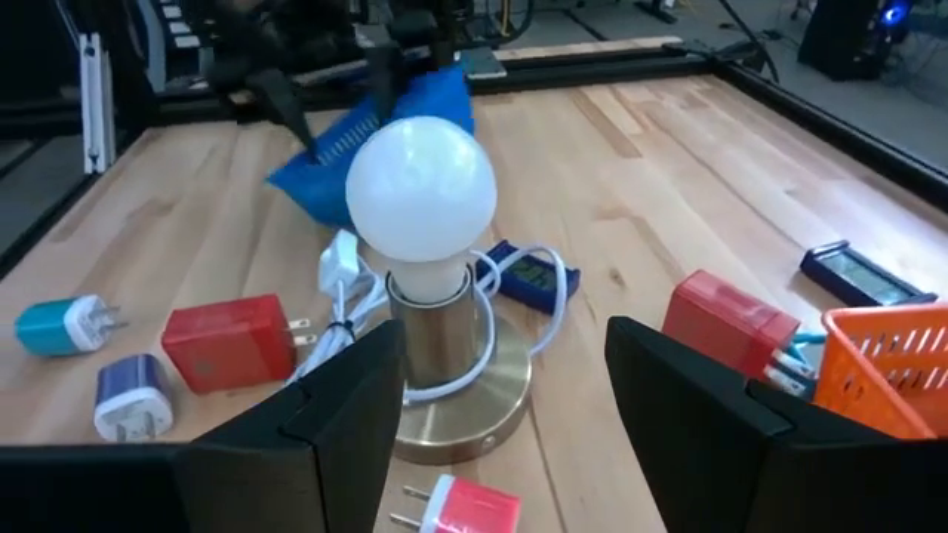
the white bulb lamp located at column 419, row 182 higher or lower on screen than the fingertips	higher
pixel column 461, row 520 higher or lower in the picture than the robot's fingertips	lower
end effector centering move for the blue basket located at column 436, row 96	left by 4.0cm, up by 4.5cm
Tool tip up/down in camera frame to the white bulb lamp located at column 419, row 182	up
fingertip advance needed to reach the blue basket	32.4cm
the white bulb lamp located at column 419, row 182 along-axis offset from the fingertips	8.2cm
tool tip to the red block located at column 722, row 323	18.1cm
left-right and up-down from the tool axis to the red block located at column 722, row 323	right by 11.7cm, down by 5.9cm
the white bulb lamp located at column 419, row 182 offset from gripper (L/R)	left by 3.0cm
